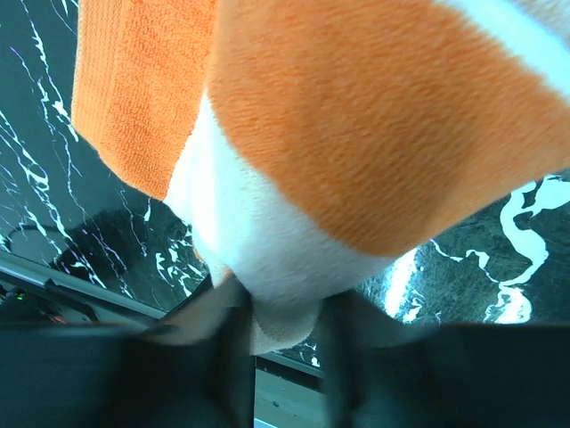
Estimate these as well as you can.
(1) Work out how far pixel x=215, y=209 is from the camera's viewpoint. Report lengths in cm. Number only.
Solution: 10.8
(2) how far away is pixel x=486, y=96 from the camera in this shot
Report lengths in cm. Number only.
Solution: 7.3
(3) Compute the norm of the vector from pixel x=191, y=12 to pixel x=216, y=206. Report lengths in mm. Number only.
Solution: 75
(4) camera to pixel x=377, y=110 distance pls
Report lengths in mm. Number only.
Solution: 77
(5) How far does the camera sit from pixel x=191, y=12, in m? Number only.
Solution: 0.127
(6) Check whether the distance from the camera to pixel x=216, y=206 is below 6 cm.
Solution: No
